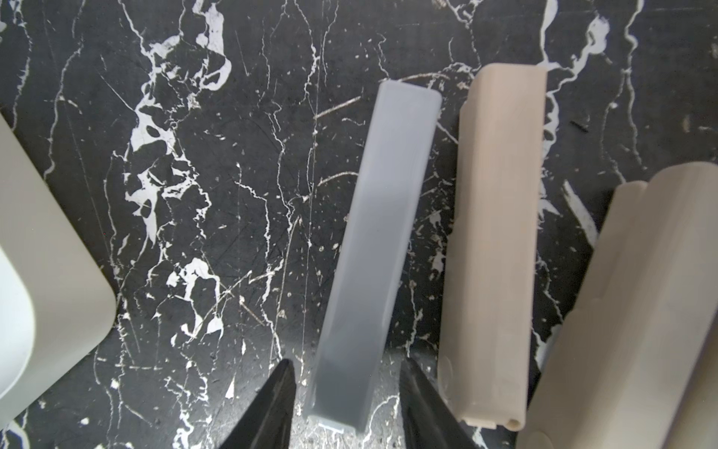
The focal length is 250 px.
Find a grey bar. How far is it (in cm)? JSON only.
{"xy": [367, 275], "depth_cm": 10.1}
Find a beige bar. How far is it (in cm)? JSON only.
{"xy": [484, 345], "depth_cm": 9.9}
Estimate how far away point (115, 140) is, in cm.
14.9
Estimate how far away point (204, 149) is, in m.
0.146
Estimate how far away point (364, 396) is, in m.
0.097
